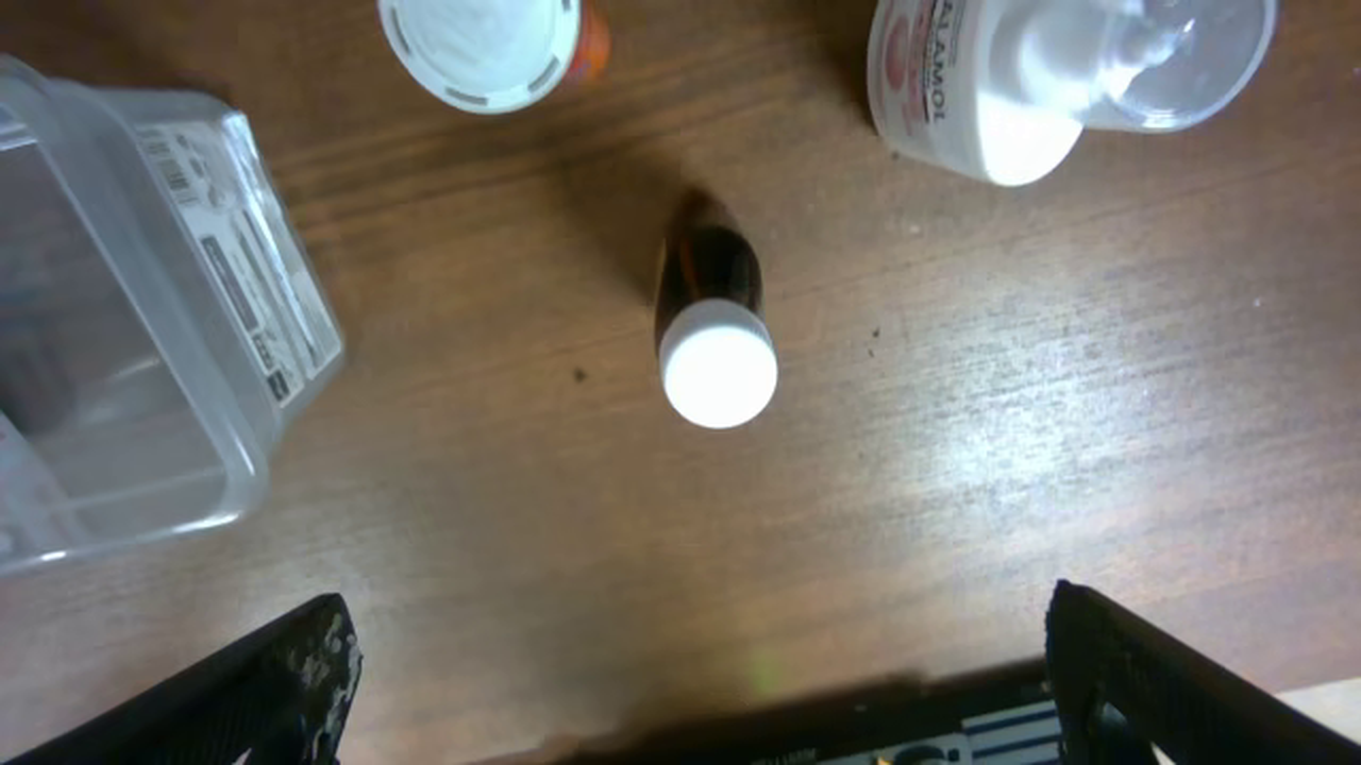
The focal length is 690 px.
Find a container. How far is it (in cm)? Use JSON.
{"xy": [173, 349], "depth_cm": 18.3}
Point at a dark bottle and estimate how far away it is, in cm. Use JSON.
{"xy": [715, 349], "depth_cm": 16.9}
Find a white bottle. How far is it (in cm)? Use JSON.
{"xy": [1000, 73], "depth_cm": 15.5}
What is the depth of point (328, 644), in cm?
8.9
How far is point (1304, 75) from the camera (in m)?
0.252
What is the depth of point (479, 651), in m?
0.356
